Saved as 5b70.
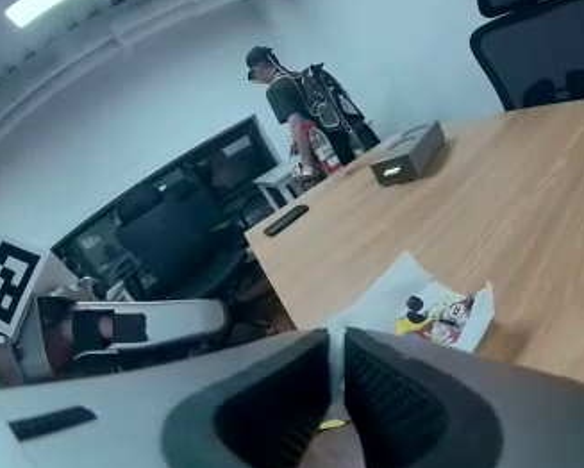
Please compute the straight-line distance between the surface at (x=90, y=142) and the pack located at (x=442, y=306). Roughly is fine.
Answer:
roughly 3.2 metres
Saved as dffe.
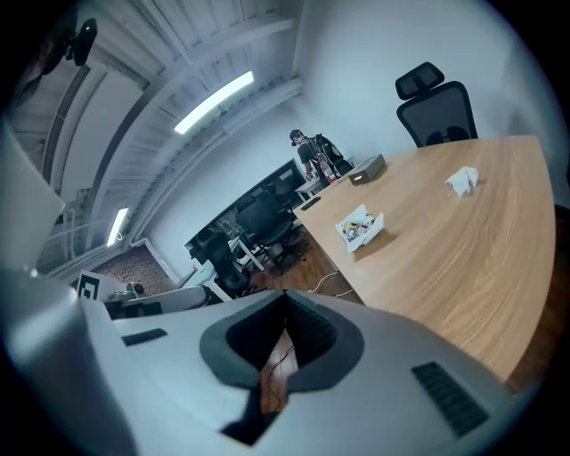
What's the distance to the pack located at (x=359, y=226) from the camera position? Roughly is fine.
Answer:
roughly 0.3 metres
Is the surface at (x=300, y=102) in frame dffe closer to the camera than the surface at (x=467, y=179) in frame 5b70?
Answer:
nope
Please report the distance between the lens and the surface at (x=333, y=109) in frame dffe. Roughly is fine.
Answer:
roughly 1.7 metres
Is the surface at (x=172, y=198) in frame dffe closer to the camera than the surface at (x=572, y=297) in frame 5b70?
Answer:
nope
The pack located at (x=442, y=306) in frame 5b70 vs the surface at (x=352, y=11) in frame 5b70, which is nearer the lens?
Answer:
the pack located at (x=442, y=306) in frame 5b70
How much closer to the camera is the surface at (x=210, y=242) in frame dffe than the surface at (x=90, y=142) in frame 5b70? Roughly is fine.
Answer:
1.1 metres
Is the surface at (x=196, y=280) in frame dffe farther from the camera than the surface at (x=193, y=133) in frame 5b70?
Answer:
nope
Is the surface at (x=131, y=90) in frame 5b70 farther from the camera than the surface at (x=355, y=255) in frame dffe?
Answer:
yep
